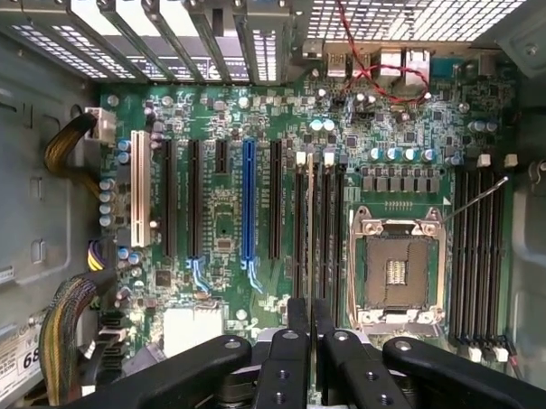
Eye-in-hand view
how far apart the spot at pixel (345, 43) and the spot at pixel (285, 218)
Measure in millimeters. No need to be exact. Just the number.
=> 130
Give me the range from the camera to the CPU socket at (397, 268). Measure in millimeters. No need to be exact. Just the number.
=> 274
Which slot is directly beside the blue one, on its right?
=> A black slot
Which sits in front relative to the camera, the spot at pixel (45, 393) or the spot at pixel (499, 219)?
=> spot at pixel (45, 393)
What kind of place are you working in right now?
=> Inside an open computer case
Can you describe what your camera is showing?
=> I'm looking down into an open metal computer case with a green circuit board full of slots and components, and black gripper fingers reach in from the bottom.
The spot at pixel (499, 219) is how far from the CPU socket at (397, 268)? Measure in millimeters. No need to be exact. Just the number.
=> 88
